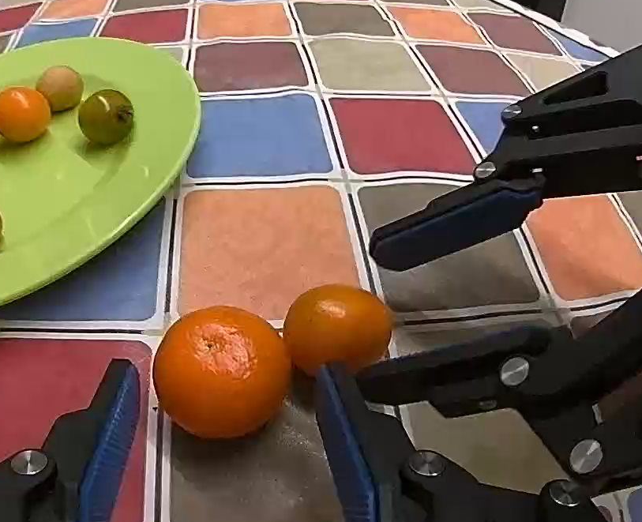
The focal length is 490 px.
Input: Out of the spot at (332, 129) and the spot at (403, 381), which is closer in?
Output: The spot at (403, 381) is nearer the lens.
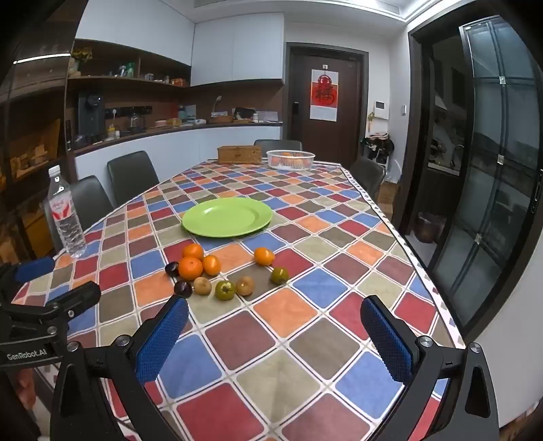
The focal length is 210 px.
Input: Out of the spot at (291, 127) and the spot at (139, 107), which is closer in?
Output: The spot at (139, 107) is nearer the lens.
